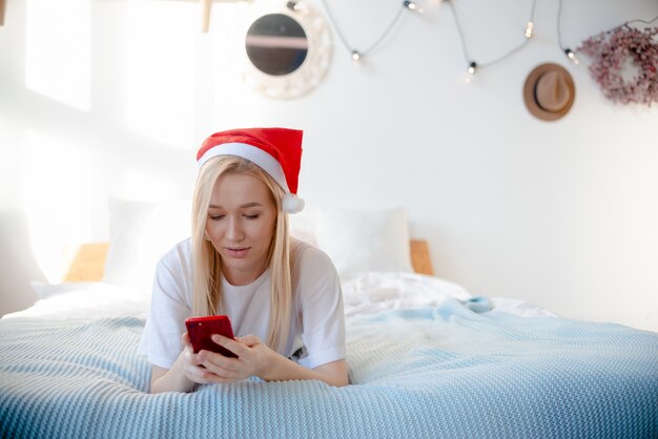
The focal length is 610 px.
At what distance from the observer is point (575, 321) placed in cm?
182

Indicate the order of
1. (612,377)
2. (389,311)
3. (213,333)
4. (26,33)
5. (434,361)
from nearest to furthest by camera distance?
(213,333) < (612,377) < (434,361) < (389,311) < (26,33)

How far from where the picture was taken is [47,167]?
3.25 meters

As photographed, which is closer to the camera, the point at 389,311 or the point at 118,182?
the point at 389,311

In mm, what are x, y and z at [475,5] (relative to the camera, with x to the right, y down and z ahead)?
(877, -1280, 3627)

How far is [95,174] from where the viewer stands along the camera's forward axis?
3.30 m

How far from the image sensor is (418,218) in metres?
3.61

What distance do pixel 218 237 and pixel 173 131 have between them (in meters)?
2.28

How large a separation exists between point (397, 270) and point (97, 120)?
71.6 inches

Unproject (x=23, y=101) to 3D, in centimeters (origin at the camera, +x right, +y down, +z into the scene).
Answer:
(-162, -63, 322)

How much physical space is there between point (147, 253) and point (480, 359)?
1.82m

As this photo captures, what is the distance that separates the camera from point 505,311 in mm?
2145

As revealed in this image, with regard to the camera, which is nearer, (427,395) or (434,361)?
(427,395)

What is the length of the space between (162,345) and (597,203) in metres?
3.25

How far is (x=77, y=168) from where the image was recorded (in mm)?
3283

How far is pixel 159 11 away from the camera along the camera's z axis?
3.36m

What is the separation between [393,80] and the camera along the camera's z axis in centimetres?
357

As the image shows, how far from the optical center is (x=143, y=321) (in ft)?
6.26

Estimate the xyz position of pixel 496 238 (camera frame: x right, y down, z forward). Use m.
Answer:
(1.02, 0.12, 3.70)

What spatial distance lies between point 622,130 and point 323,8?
6.58 feet

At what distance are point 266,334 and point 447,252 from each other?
2.43 m

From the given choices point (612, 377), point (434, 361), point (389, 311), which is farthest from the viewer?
point (389, 311)
